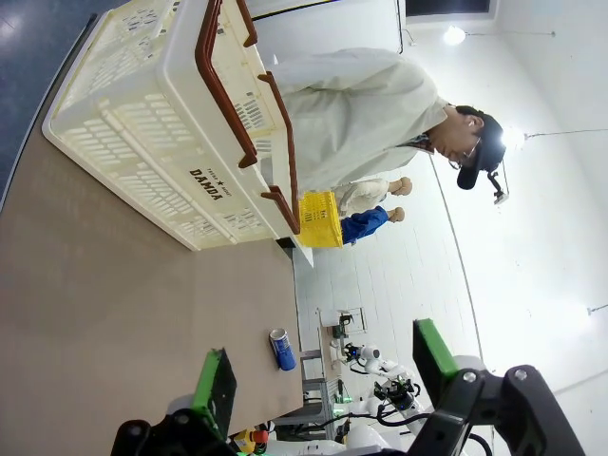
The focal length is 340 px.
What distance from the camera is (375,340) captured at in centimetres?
452.5

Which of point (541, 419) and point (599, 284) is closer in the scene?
point (541, 419)

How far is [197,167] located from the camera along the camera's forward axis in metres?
0.38

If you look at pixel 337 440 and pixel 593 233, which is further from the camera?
pixel 593 233

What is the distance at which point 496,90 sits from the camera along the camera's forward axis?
16.626 feet

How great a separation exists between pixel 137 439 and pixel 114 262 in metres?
0.37

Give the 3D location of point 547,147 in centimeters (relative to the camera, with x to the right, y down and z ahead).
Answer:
(387.8, -138.3, 445.0)

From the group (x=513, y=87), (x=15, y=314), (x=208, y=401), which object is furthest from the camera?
(x=513, y=87)

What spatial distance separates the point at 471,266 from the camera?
442.9 centimetres

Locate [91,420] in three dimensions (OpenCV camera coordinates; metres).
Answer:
(-0.238, 0.207, 0.287)

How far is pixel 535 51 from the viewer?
4.56 metres

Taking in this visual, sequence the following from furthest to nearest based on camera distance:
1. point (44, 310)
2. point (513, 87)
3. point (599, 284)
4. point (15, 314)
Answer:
point (513, 87) → point (599, 284) → point (44, 310) → point (15, 314)

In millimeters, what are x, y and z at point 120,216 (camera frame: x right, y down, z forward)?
(-254, -24, 421)

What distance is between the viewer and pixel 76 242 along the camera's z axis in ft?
1.09

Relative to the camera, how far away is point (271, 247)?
3.762ft

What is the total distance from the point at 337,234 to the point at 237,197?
1147 mm

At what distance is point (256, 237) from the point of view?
583 mm

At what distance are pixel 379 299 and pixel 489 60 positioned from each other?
495.2 cm

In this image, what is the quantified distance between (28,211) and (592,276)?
5.39 meters

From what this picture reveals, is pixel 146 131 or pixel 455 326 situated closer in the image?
pixel 146 131

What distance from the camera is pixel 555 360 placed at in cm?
339.9

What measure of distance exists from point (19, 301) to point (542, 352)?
4.92 meters

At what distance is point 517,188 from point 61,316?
543.5cm
